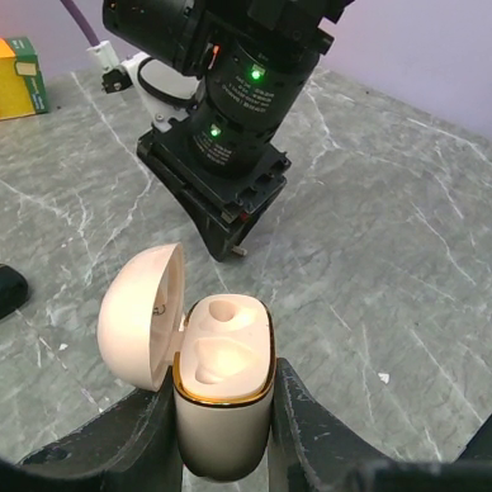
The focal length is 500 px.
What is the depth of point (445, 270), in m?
0.464
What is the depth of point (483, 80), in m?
0.661
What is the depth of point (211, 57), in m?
0.301
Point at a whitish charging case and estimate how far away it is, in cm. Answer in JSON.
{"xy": [218, 349], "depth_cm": 11.9}
